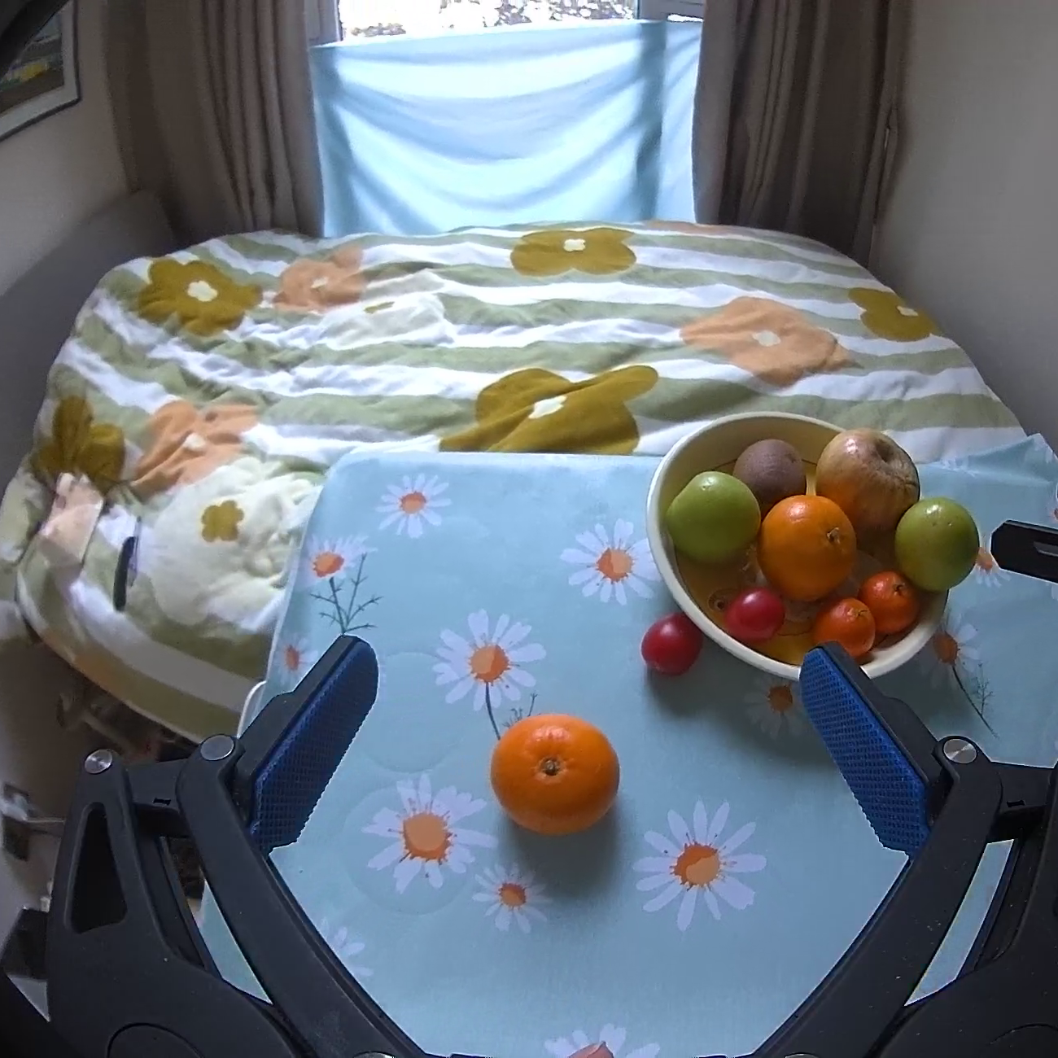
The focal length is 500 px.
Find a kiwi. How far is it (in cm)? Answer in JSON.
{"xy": [773, 472], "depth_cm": 29.7}
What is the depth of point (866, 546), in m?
0.299
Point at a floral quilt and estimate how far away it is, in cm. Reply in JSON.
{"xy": [217, 373], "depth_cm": 73.7}
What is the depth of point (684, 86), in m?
1.043
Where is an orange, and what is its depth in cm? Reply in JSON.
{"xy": [552, 766], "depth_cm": 18.7}
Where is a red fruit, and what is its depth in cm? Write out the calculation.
Position in the image: (669, 648)
Endpoints: (649, 667), (693, 623)
Span in pixels = sqrt((693 - 649)**2 + (667 - 623)**2) = 62 px
Actual span ~ 3.2 cm
Depth = focal length * actual span / span in pixels = 500 * 3.2 / 62 = 25.8 cm
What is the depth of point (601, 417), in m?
0.632
